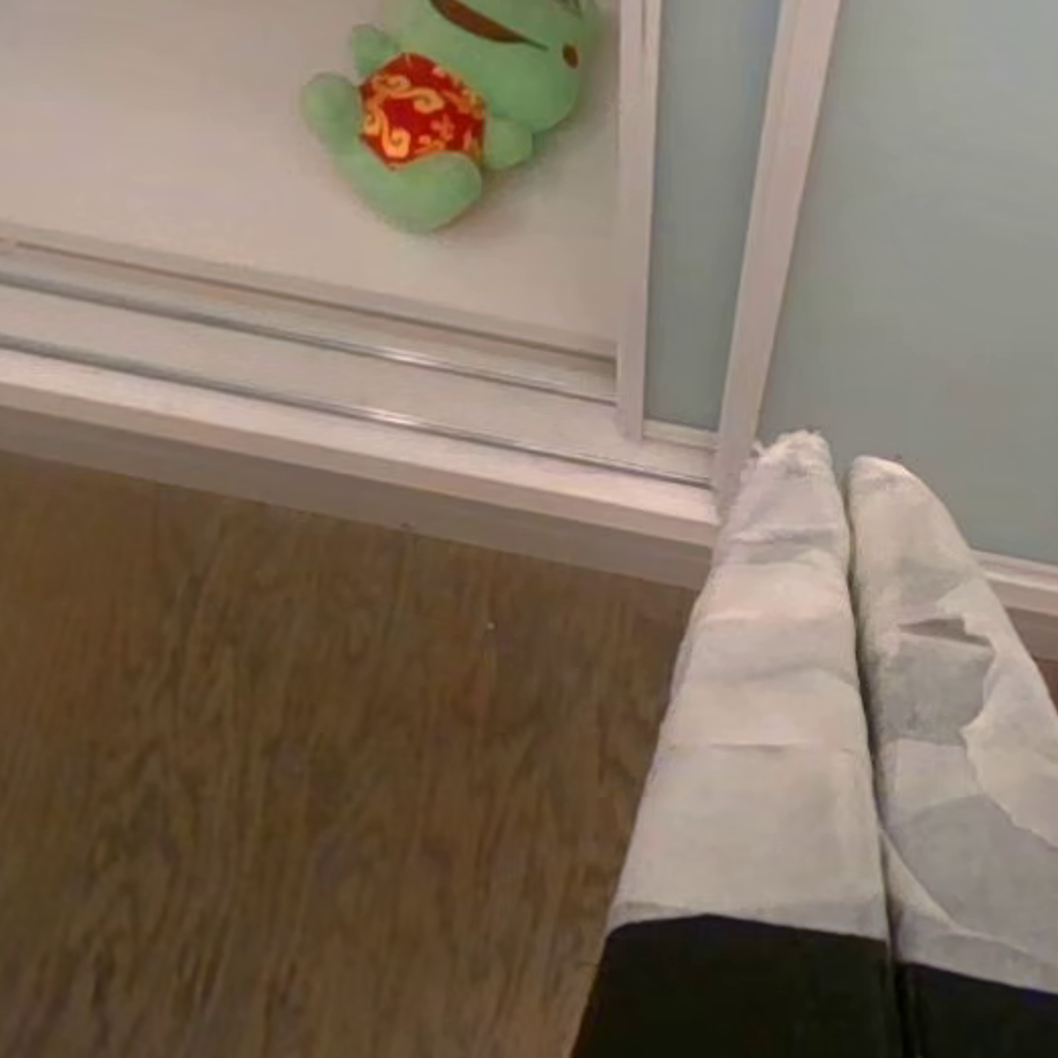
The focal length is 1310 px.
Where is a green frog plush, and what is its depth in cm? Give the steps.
Position in the image: (470, 61)
Endpoints: (383, 12), (533, 149)
Size in pixels = √((533 - 383)² + (149 - 12)²) = 203 px
Real size ≈ 11.7 cm
Depth = focal length × real size / size in pixels = 1310 × 11.7 / 203 = 75.5 cm
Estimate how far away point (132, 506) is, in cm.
78.1
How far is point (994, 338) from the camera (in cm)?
54.4
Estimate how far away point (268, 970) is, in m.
0.679
